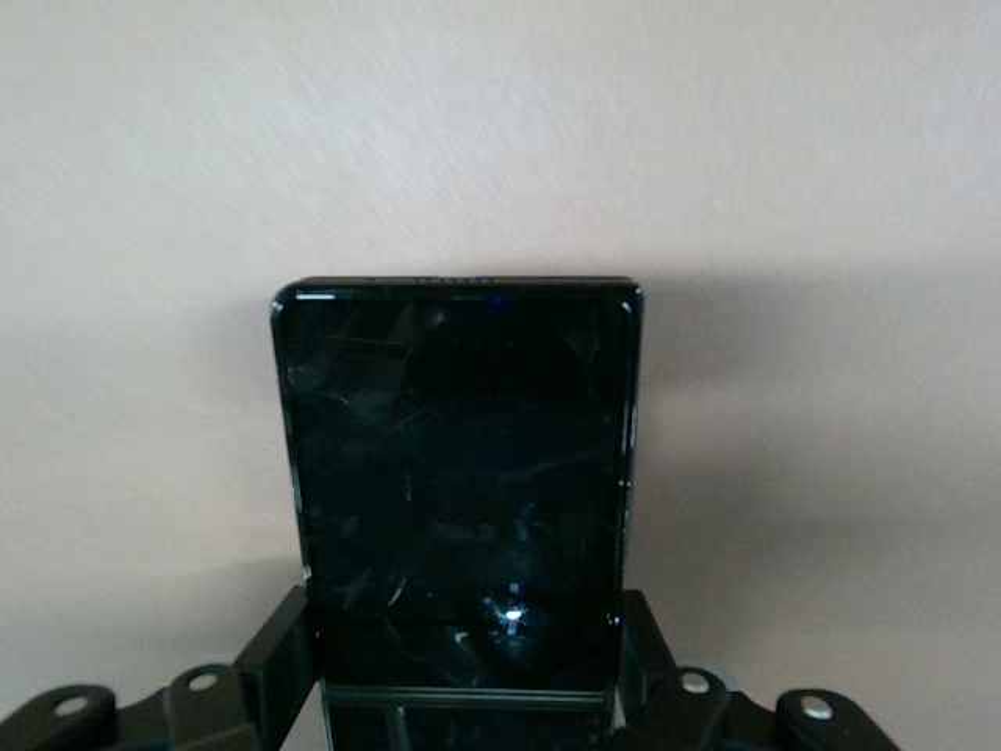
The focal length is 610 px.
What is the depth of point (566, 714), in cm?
14.2
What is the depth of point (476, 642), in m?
0.14
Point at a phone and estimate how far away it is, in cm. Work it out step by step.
Pixel: (460, 410)
Endpoints: (297, 513), (626, 513)
Size in the image = 626 - 297 = 329 px
True size: about 7.0 cm
Depth = focal length * true size / size in the image = 610 * 7.0 / 329 = 13.0 cm
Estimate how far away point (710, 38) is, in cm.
13.7
